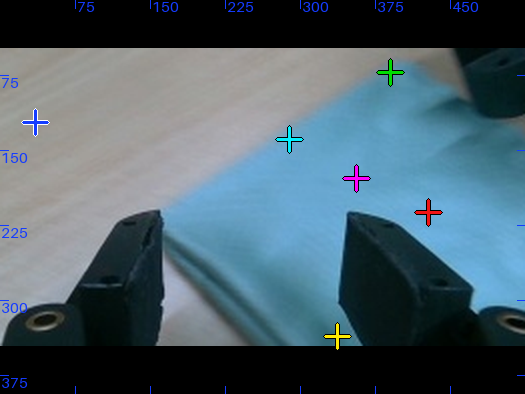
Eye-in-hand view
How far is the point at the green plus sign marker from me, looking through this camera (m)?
0.189 meters.
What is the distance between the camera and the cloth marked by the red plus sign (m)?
0.150 meters.
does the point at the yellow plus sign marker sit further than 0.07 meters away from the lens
Yes.
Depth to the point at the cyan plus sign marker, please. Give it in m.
0.161 meters.
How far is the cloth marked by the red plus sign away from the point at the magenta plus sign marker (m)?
0.026 meters.
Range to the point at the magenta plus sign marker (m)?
0.154 meters.
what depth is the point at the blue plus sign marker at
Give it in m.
0.150 meters.
